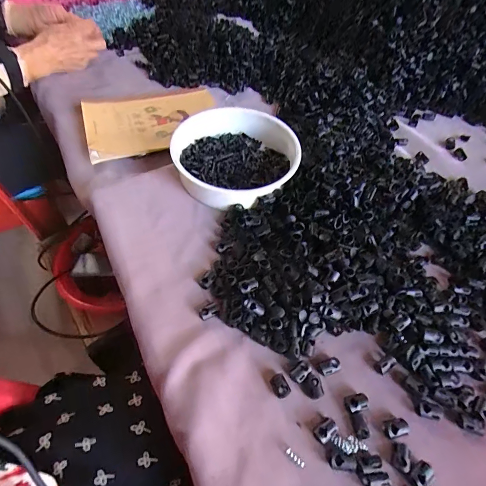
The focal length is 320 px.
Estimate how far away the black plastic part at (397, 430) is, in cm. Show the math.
Endpoints: (382, 428), (409, 428)
True span ≈ 2.3 cm
Span in the image = 409 - 382 = 27 px
Distance from the camera = focal length × true span / span in the image = 320 × 2.3 / 27 = 27.3 cm
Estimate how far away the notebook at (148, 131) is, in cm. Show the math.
Endpoints: (83, 124), (215, 104)
True span ≈ 21.1 cm
Span in the image = √((215 - 83)² + (124 - 104)²) = 134 px
Distance from the camera = focal length × true span / span in the image = 320 × 21.1 / 134 = 50.4 cm
